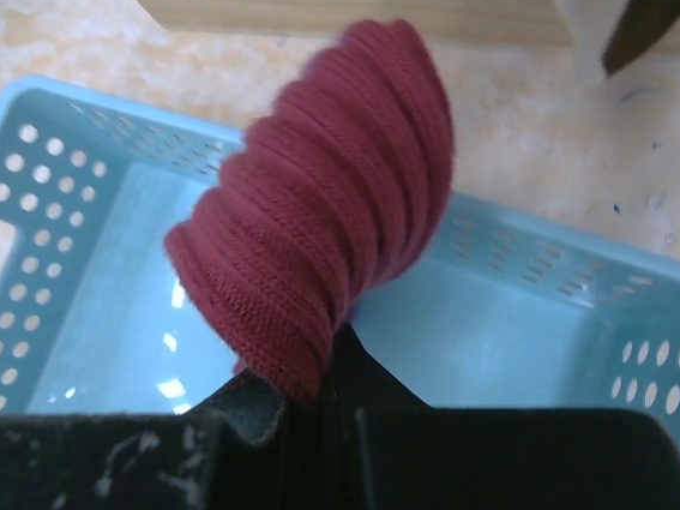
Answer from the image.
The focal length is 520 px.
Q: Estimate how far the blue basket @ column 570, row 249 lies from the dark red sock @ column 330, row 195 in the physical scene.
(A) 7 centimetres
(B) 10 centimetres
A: B
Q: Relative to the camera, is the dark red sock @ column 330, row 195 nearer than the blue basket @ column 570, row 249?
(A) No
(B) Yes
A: B
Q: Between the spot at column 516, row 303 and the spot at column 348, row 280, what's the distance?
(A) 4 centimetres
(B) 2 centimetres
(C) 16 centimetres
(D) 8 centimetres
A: C
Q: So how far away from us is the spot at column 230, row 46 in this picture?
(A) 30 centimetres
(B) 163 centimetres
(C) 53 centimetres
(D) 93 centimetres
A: A
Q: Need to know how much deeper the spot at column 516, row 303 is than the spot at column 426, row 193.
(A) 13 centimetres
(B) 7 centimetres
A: A
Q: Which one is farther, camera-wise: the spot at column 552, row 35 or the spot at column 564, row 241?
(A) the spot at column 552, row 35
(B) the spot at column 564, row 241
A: A
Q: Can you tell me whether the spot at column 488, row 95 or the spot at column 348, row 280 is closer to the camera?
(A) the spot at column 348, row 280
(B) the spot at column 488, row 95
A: A
